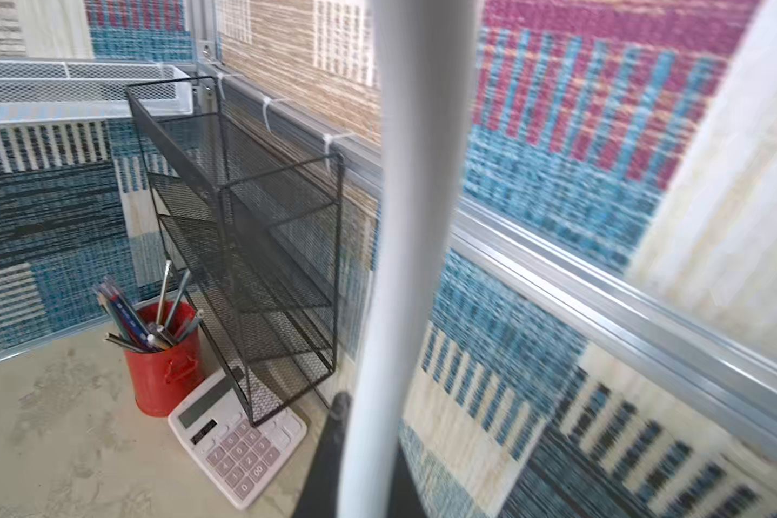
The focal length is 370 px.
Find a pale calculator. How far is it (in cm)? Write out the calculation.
Location: (242, 454)
Edge pixels: (194, 389), (277, 472)
Size in pixels = sqrt((277 - 194)**2 + (472 - 389)**2) = 117 px
Physical size ~ 14.9 cm
Depth = focal length * physical size / size in pixels = 370 * 14.9 / 117 = 47.1 cm
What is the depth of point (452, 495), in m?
0.390
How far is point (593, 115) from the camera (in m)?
0.210
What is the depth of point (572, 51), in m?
0.210
